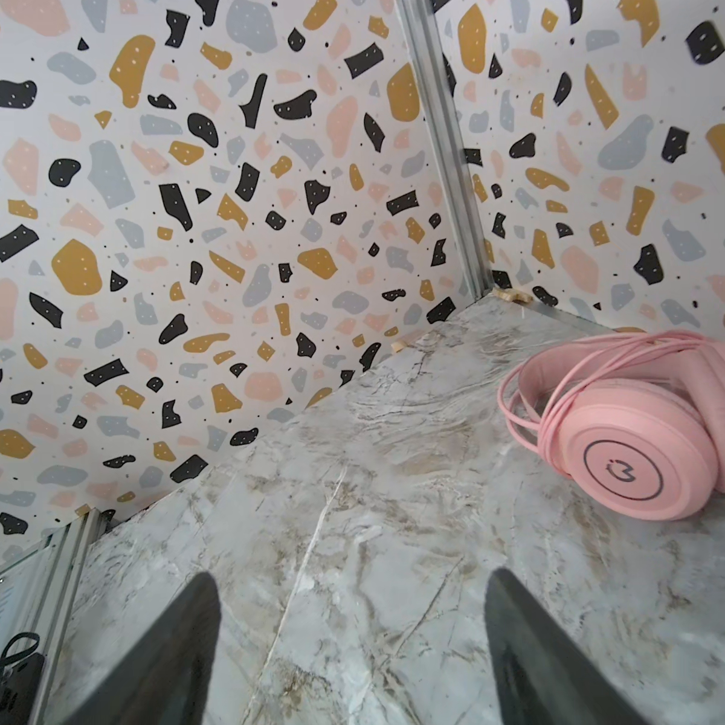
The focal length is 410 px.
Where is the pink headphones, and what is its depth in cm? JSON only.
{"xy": [649, 449], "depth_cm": 27.4}
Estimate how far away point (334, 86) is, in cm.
55.5
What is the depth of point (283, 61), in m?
0.527
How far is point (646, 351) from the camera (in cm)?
33.1
